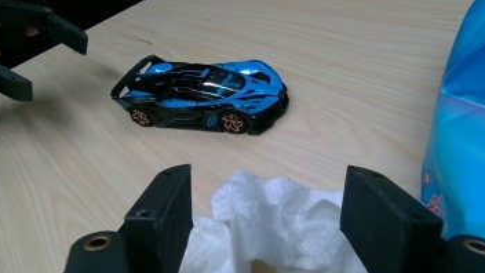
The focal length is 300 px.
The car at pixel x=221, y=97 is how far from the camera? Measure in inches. ~9.1 in.
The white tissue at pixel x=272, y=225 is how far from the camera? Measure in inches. ~5.4 in.
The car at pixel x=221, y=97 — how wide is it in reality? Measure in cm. ~5.7 cm.
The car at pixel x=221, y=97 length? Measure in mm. ~152 mm.
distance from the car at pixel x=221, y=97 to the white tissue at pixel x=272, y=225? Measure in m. ~0.128 m.
